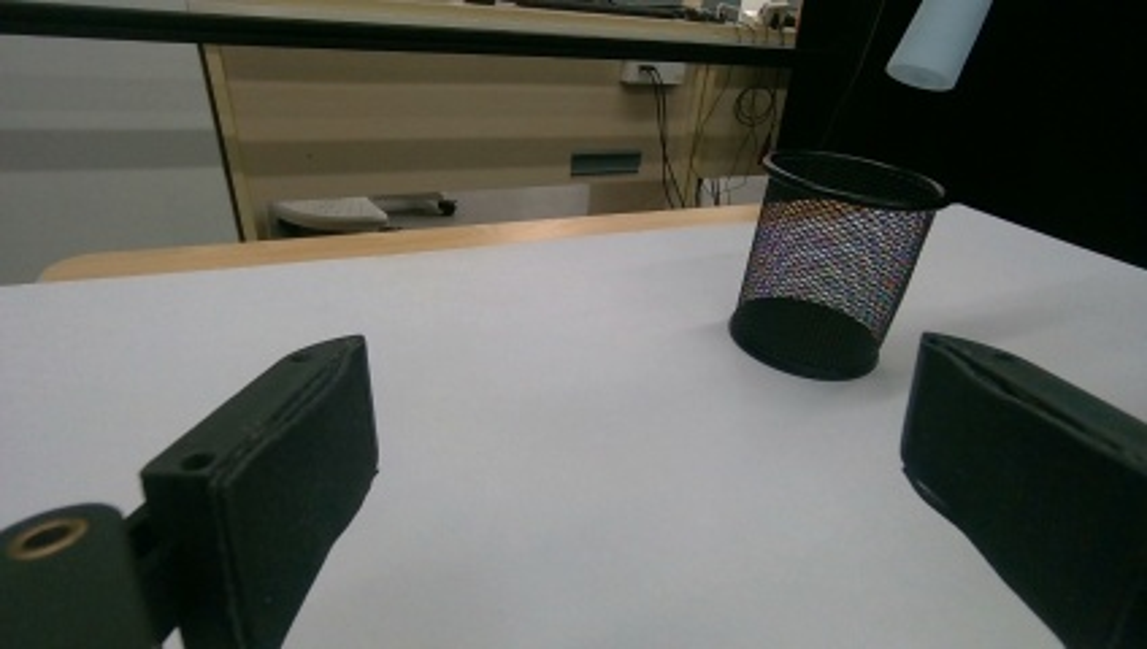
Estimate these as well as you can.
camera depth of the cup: 26 cm
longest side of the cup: 12 cm
